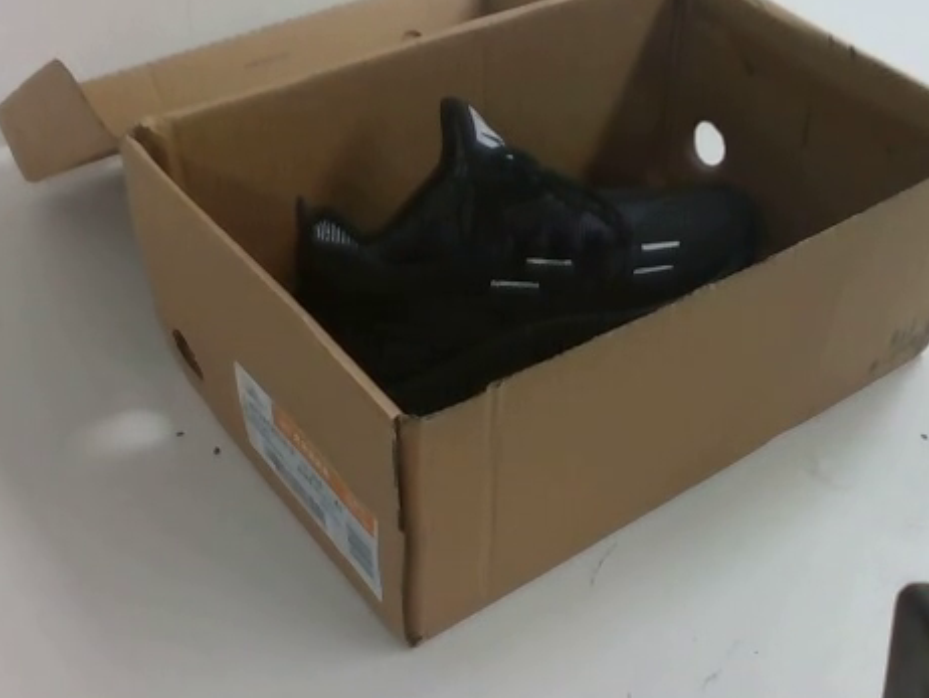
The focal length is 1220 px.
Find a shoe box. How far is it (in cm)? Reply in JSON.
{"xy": [598, 45], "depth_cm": 60.9}
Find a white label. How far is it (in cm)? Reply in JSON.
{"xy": [312, 481], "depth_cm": 47.2}
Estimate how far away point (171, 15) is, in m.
0.758
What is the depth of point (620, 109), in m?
0.643
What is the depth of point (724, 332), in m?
0.463
